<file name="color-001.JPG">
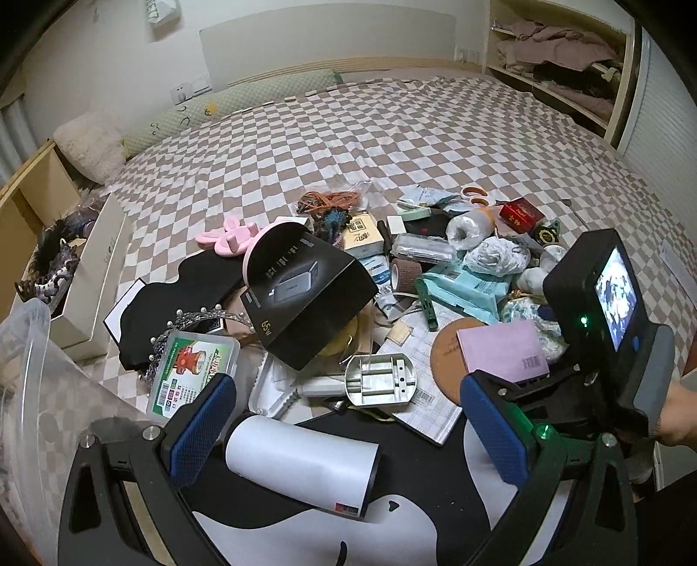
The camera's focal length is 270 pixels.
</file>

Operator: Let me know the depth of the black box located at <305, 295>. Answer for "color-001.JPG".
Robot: around 20.5 centimetres
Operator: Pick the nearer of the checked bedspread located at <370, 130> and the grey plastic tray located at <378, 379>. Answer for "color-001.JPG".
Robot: the grey plastic tray
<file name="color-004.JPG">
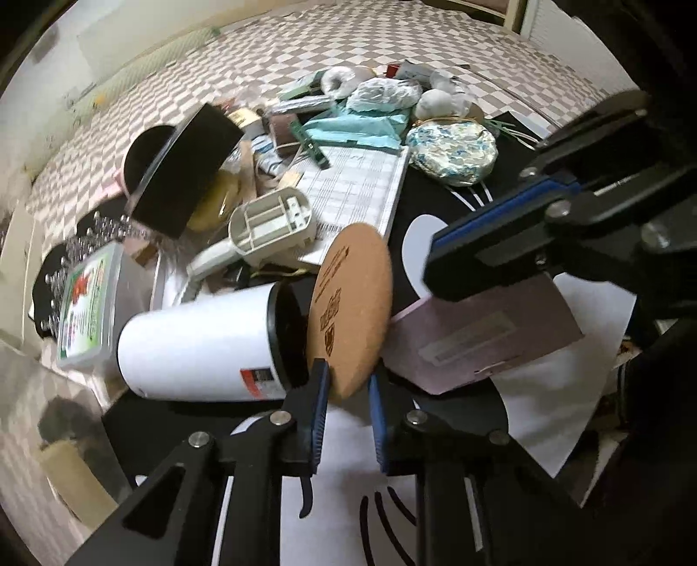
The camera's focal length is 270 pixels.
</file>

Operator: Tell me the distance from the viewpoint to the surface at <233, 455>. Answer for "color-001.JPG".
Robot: around 17.6 centimetres
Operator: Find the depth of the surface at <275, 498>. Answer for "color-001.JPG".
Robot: around 19.4 centimetres
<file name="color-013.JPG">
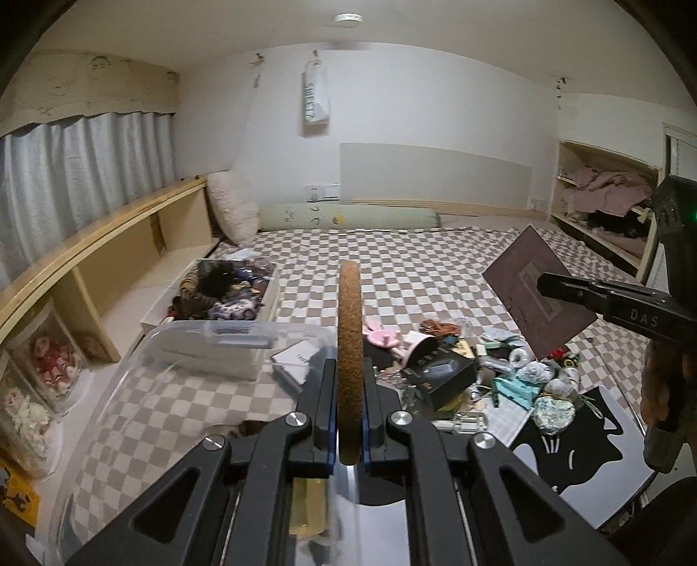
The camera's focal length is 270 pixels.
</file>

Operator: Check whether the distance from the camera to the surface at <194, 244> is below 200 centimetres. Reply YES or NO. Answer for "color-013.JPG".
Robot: YES
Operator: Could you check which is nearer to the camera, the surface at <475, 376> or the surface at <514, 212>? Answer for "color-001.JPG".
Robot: the surface at <475, 376>
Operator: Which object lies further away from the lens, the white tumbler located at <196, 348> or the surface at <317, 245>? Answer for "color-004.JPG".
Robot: the surface at <317, 245>
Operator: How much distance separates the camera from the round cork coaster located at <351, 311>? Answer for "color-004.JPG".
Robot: around 11.9 centimetres
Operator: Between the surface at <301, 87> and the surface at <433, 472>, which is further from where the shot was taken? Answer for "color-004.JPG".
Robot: the surface at <301, 87>
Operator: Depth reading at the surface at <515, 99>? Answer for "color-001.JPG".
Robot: around 72.9 centimetres
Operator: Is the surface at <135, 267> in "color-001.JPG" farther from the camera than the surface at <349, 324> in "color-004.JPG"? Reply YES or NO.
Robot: YES
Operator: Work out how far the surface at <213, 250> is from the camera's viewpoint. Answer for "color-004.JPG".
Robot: around 18.3 centimetres
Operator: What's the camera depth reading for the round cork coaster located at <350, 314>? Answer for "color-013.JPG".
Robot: around 8.8 centimetres
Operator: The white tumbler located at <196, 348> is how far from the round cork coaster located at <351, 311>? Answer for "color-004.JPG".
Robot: around 8.4 centimetres
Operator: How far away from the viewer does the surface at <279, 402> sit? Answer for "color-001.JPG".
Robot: around 24.4 centimetres
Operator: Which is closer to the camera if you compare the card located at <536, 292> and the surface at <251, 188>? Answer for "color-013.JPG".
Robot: the card located at <536, 292>
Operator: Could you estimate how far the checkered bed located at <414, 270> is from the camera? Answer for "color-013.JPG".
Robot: around 90.2 centimetres
